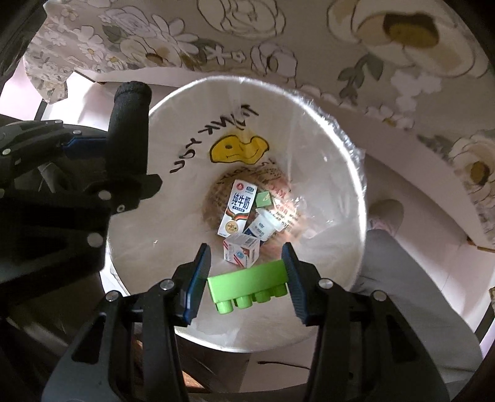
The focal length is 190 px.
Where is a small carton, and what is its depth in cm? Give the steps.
Position in the image: (243, 252)
Edges: (223, 248), (259, 252)
Span in the image = √((259 - 223)² + (252 - 248)²) = 36 px
Physical span ≈ 6.8 cm
Depth = focal length · physical span / span in the image = 190 · 6.8 / 36 = 35.9 cm
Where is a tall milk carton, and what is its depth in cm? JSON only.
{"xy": [236, 207], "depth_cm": 38.1}
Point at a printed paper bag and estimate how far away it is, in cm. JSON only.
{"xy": [278, 185], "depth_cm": 38.6}
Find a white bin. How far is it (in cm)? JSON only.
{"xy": [173, 96], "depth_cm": 15.3}
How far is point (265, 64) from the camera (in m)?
0.132
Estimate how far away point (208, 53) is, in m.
0.134
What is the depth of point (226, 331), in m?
0.159
